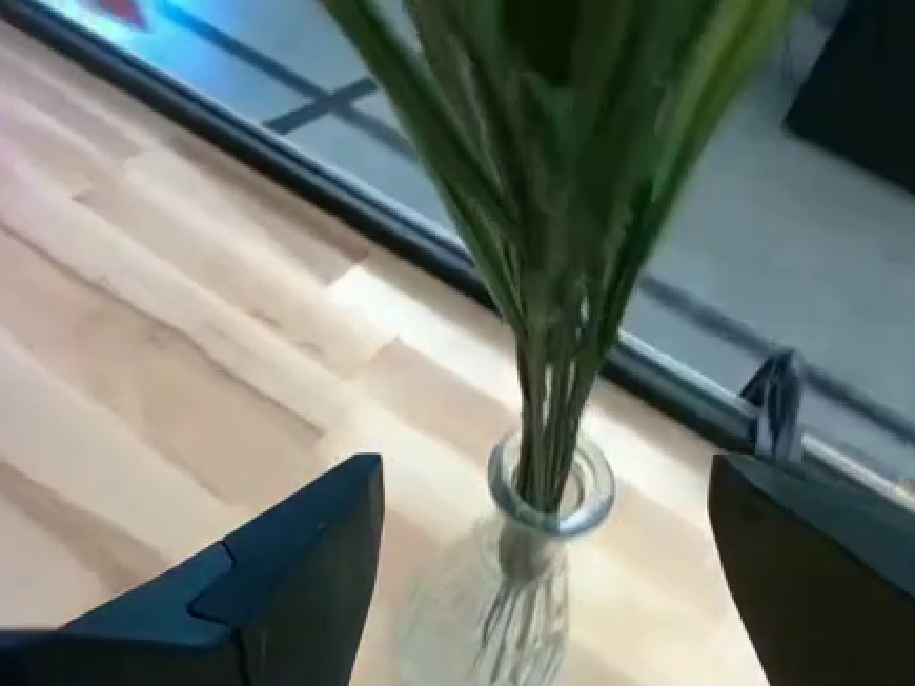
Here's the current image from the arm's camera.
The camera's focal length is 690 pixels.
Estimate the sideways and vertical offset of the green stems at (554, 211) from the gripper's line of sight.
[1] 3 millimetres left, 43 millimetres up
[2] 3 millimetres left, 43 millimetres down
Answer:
1
